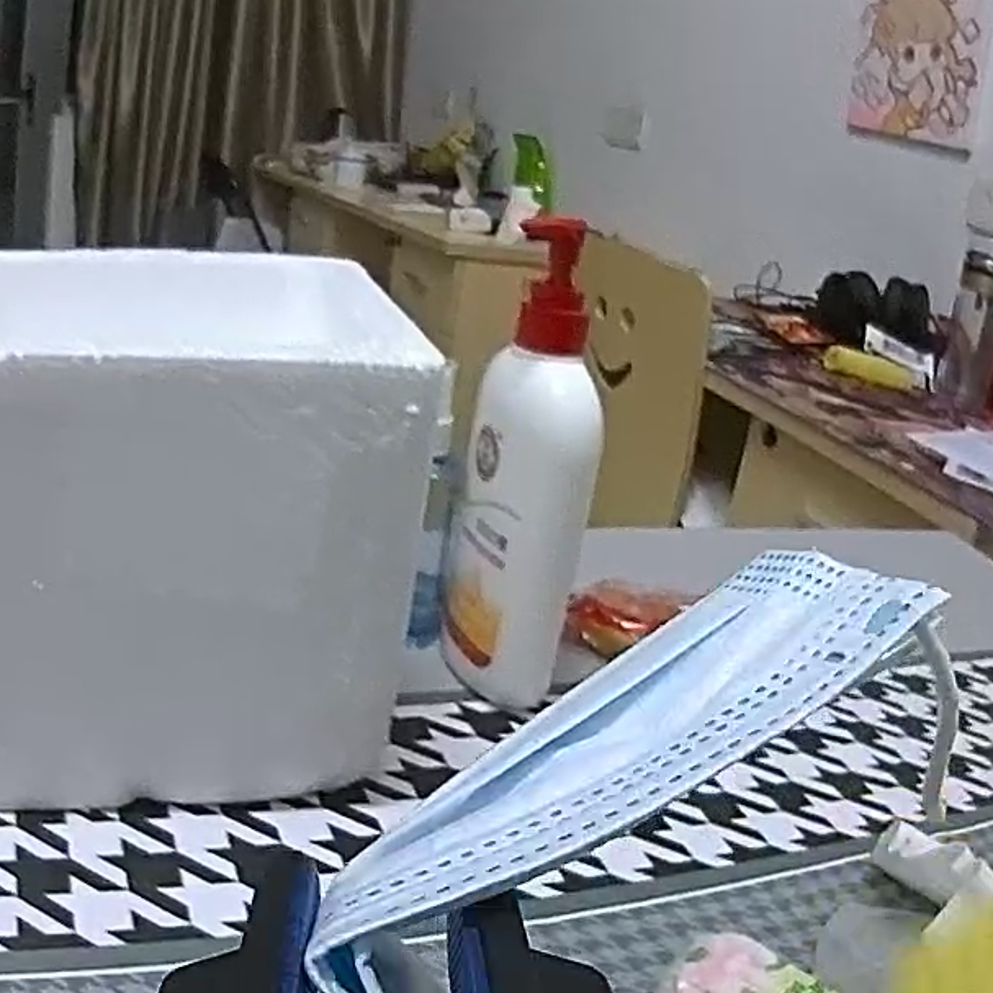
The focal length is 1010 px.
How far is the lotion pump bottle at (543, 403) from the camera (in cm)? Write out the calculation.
Physical span ≈ 19.6 cm
Endpoints: (484, 698), (581, 221)
Span in the image = √((581 − 484)² + (698 − 221)²) = 487 px
Depth = focal length × physical span ÷ span in the image = 1010 × 19.6 ÷ 487 = 40.6 cm
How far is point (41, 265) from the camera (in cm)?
38.4
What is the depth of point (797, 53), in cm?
157.8
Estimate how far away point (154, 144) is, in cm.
332.1
